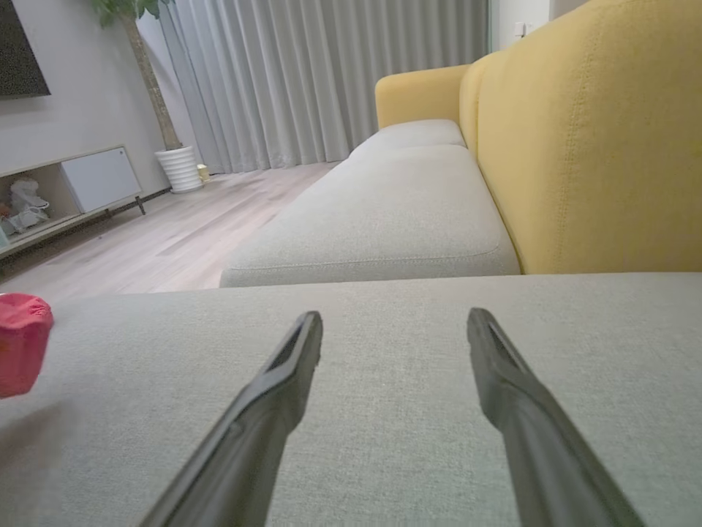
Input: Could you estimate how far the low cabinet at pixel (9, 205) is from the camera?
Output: 230.5 cm
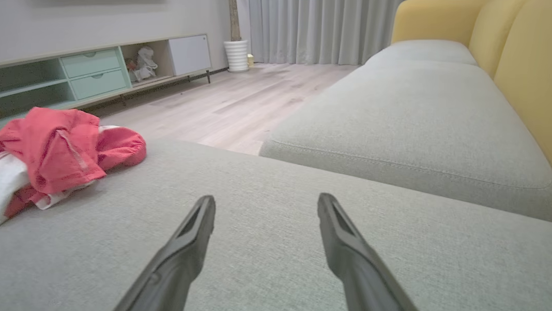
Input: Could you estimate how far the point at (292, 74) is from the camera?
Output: 316.4 cm
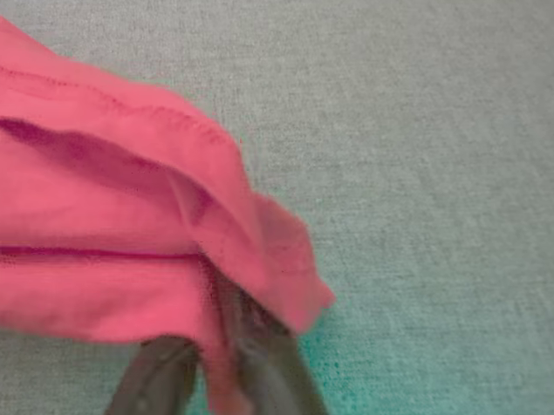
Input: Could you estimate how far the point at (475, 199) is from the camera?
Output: 15.5 cm
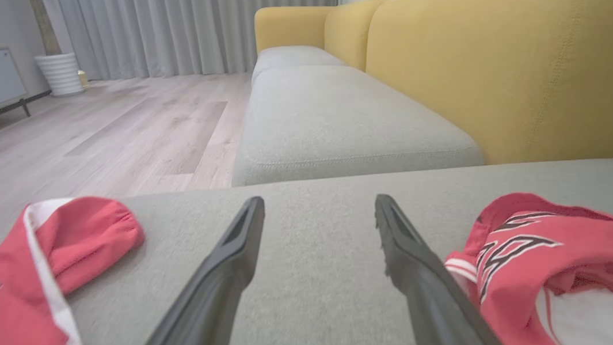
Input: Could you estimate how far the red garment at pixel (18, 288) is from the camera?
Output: 22.3 cm
